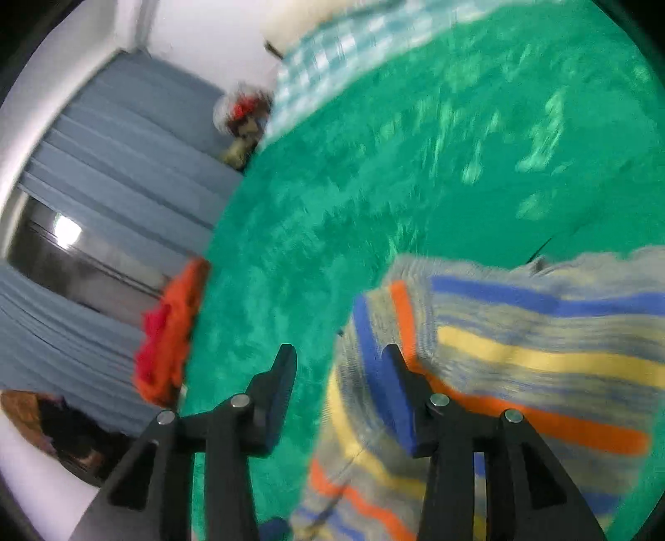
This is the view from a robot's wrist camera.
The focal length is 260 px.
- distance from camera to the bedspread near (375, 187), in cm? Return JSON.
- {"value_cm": 26.6}
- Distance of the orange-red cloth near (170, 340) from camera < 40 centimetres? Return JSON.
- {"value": false}
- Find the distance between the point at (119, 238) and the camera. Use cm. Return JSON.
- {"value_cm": 134.9}
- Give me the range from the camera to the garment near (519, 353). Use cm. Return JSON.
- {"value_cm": 9.5}
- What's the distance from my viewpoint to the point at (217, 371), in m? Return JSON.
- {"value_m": 0.400}
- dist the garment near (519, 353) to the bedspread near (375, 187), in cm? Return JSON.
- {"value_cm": 22.5}
